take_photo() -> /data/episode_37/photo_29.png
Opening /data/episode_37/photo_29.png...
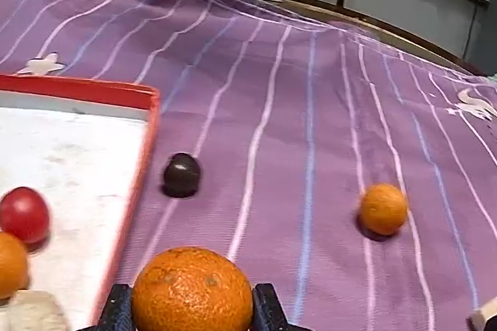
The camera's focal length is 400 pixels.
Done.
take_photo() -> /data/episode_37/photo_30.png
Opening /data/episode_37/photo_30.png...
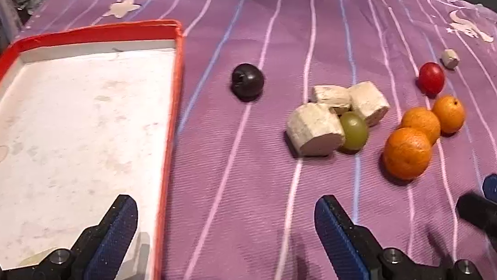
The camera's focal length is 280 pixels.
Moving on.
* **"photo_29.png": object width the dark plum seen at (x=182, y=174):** 26 millimetres.
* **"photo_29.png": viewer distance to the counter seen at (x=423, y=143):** 355 millimetres.
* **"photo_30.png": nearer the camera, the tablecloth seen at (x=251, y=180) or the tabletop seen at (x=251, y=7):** The tablecloth.
